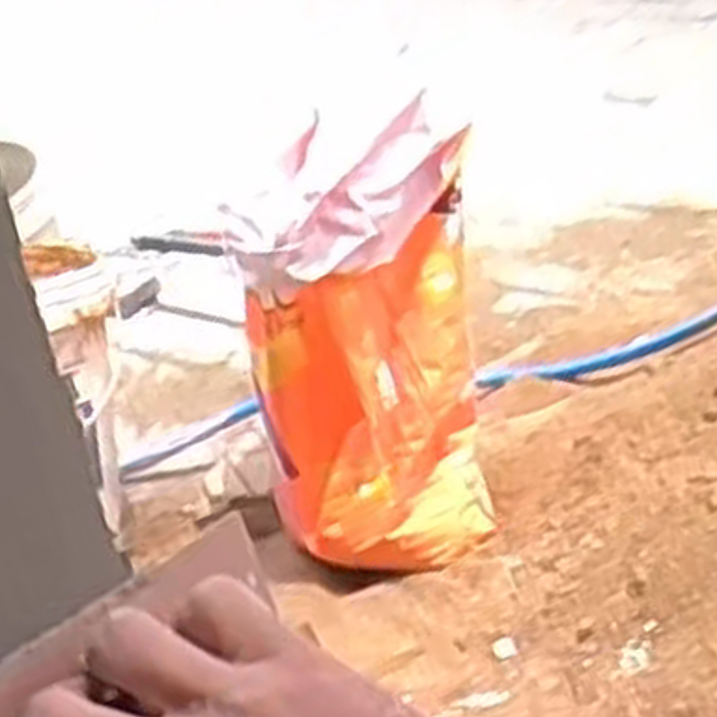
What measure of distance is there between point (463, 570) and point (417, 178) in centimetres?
36.9

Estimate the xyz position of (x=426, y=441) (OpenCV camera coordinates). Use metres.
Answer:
(0.065, 0.080, 1.396)

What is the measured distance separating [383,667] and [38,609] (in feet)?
3.089

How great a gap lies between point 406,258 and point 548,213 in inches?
36.70

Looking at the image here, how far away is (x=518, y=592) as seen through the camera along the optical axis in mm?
1306

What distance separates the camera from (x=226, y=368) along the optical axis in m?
1.964

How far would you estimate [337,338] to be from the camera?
136.1 cm

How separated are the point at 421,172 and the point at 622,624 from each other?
1.429 feet

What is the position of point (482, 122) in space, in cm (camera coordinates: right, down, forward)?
(19.8, -37.9, 238.2)

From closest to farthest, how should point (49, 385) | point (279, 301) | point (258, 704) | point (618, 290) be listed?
1. point (258, 704)
2. point (49, 385)
3. point (279, 301)
4. point (618, 290)

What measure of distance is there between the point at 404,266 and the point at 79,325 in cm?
38.8

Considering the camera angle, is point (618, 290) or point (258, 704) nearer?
point (258, 704)

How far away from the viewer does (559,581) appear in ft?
4.204

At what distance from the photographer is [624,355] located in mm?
1734

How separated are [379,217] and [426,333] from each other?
0.129 meters

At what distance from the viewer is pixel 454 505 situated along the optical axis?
139.9 centimetres

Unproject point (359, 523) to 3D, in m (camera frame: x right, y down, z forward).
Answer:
(0.001, 0.162, 1.420)

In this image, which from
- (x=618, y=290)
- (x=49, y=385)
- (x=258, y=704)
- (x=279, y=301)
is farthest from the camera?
(x=618, y=290)

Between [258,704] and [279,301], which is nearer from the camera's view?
[258,704]

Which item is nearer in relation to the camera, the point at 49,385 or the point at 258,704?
the point at 258,704

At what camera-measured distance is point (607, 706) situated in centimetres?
113.0

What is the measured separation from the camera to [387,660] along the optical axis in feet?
4.320

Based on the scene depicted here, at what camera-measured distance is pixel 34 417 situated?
0.390 meters
